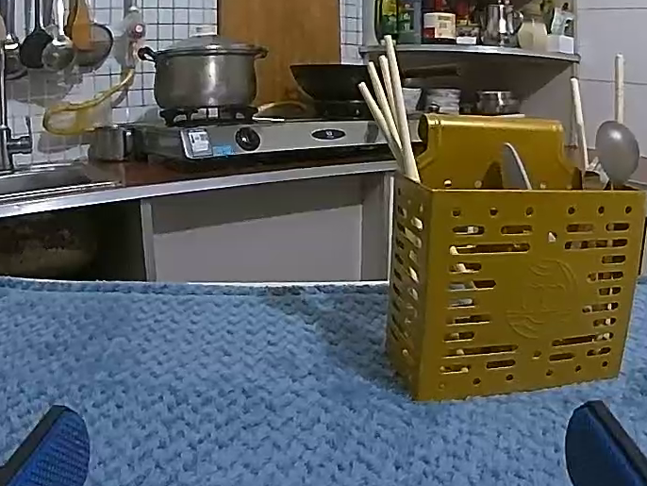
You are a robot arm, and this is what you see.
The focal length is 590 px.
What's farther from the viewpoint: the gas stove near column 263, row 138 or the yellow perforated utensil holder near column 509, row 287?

gas stove

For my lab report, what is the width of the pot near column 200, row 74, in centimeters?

23.1

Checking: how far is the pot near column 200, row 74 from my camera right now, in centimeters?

124.2

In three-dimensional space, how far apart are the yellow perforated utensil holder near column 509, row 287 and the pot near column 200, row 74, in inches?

42.3

